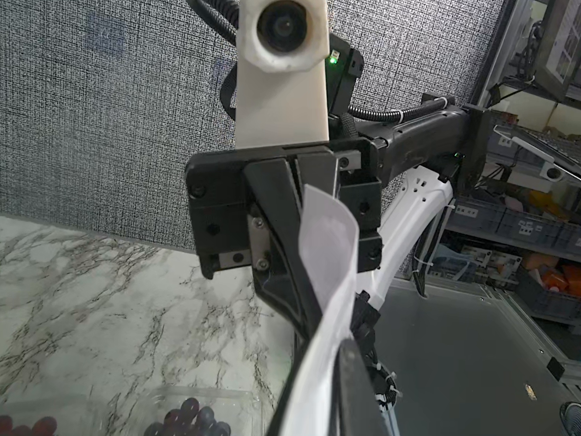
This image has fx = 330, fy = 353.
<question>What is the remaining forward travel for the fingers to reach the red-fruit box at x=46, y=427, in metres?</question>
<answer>0.100 m.</answer>
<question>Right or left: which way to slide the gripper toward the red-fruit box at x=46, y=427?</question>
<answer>I'm going with left.</answer>
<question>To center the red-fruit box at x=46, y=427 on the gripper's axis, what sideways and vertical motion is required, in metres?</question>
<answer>Move 0.243 m left and 0.234 m down.</answer>
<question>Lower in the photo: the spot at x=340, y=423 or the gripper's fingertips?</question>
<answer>In the photo, the spot at x=340, y=423 appears lower than the gripper's fingertips.</answer>
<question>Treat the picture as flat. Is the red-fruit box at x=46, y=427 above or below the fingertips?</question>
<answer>The red-fruit box at x=46, y=427 appears below the fingertips in the picture.</answer>
